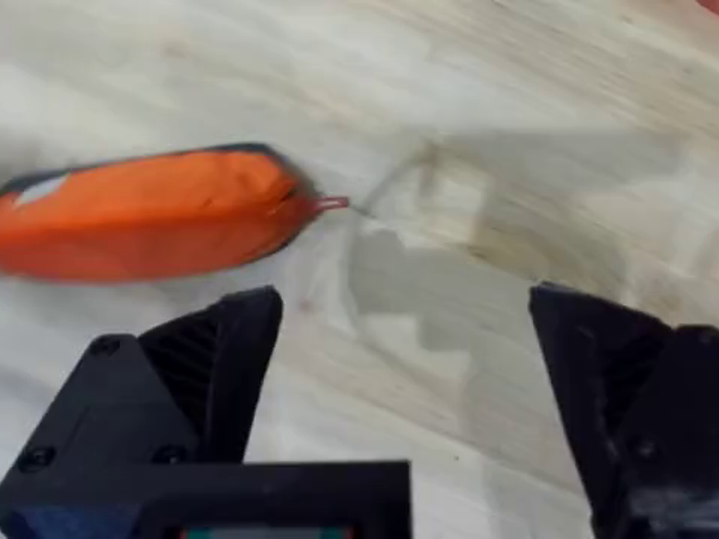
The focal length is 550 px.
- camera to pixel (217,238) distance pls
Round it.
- Approximately 35cm.
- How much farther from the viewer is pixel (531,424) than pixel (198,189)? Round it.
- Approximately 7cm.
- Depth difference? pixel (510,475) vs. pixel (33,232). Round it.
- Pixel (510,475) sits 7cm further back.
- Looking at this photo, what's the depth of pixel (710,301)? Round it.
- 38cm, roughly.
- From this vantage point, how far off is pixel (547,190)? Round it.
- It's roughly 38cm from the lens.
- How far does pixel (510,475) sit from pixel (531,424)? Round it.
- It's about 4cm.
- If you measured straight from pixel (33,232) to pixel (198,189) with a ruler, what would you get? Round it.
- About 10cm.
